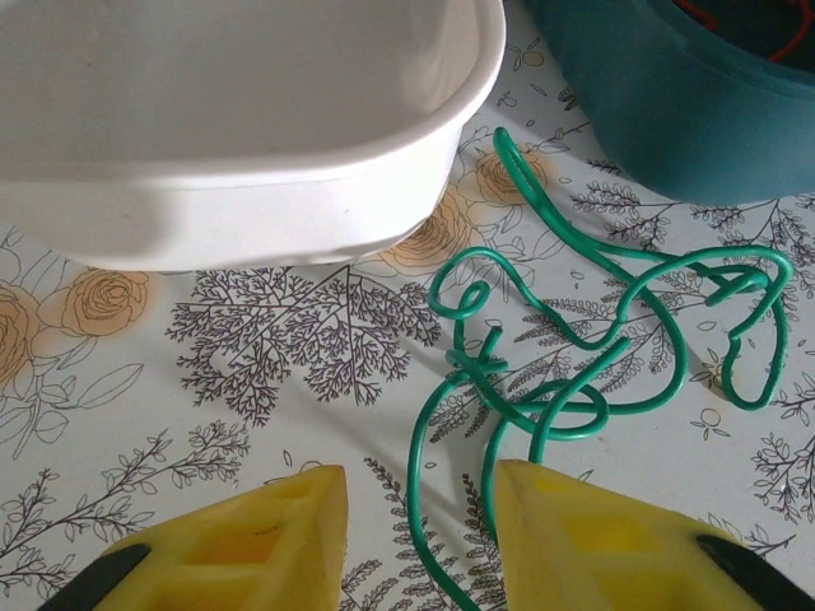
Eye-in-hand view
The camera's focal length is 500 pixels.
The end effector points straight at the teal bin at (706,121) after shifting 8.0 cm to the right and 5.8 cm up.
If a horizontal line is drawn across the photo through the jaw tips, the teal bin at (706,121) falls above it.
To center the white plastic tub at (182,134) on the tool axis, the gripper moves 9.0 cm to the left and 4.9 cm up.
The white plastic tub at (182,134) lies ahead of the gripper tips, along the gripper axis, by 12.8 cm.
